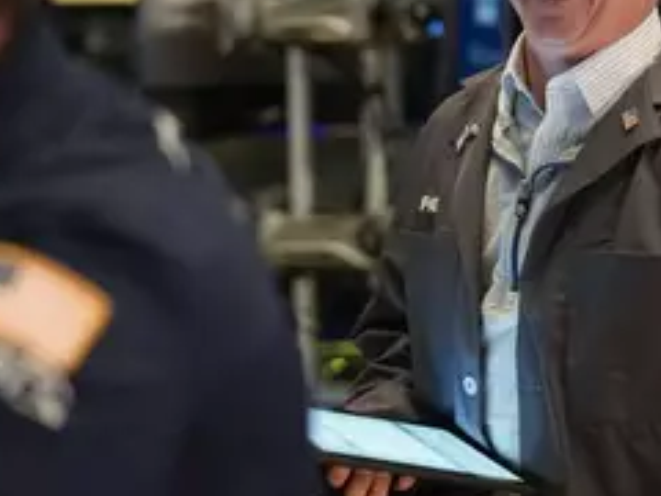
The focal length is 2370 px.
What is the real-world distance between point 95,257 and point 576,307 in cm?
141

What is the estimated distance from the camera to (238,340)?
118 cm

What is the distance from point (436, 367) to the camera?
2.61m

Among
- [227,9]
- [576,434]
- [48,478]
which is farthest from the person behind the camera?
[227,9]

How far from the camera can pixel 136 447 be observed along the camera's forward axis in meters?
1.11

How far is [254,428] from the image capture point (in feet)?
3.90

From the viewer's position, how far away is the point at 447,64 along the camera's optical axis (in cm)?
530

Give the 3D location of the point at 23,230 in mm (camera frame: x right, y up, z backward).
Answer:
(-149, 9, -1151)

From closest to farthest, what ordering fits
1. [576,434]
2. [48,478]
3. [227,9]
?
1. [48,478]
2. [576,434]
3. [227,9]

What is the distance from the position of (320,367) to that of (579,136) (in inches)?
91.3

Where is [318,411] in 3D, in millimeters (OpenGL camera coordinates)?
(-11, -140, -2028)

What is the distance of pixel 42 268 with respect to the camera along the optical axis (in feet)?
3.70

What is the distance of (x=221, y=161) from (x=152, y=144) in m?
4.63

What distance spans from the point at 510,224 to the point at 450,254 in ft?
0.25

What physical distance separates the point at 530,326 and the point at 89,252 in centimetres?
142

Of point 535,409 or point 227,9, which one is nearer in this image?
point 535,409

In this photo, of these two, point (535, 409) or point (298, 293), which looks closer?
point (535, 409)

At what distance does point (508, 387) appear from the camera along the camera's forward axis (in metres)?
2.58

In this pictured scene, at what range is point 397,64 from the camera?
5.96 metres

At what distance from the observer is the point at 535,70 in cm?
268

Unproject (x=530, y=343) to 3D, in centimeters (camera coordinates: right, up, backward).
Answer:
(21, -10, -252)

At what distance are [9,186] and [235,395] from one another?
0.15 metres

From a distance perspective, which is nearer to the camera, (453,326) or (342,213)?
(453,326)
